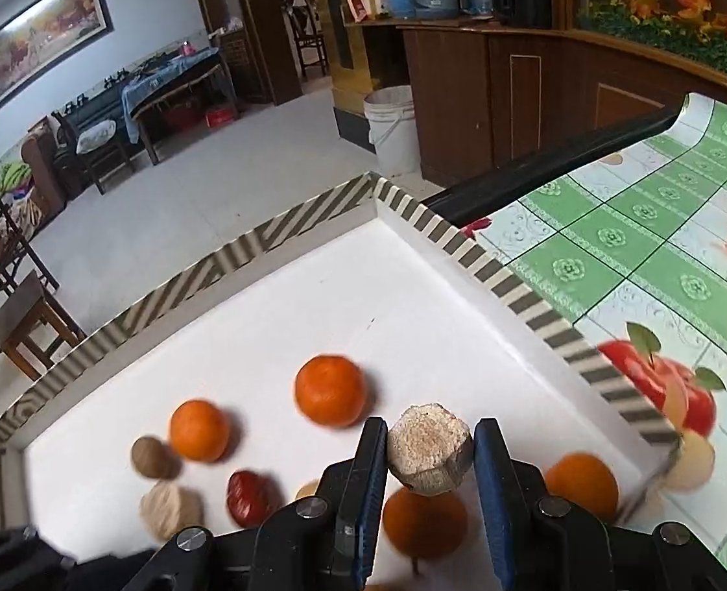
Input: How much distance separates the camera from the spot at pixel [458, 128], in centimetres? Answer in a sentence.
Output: Seen from the camera, the spot at pixel [458, 128] lies at a depth of 139.6 cm.
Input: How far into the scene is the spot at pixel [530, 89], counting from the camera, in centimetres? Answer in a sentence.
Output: The distance from the camera to the spot at pixel [530, 89] is 112.4 cm.
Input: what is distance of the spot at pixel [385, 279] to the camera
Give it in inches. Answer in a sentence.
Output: In this image, the depth of the spot at pixel [385, 279] is roughly 9.0 in.
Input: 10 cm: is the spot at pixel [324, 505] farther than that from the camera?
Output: no
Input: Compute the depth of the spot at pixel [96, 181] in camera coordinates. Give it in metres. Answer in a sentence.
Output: The camera sees the spot at pixel [96, 181] at a depth of 3.026 m.
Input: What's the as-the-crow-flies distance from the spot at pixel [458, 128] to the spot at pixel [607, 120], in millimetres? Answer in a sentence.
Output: The segment joining the spot at pixel [458, 128] and the spot at pixel [607, 120] has a length of 566 mm.
